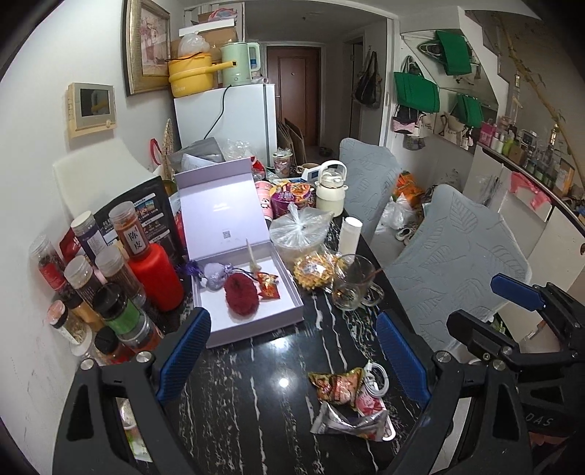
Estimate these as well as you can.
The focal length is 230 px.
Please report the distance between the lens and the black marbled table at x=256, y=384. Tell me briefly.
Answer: Maybe 36.9 cm.
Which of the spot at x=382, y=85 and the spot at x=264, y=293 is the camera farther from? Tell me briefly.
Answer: The spot at x=382, y=85, I'd say.
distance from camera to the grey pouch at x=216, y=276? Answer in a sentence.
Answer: The depth is 52.9 cm.
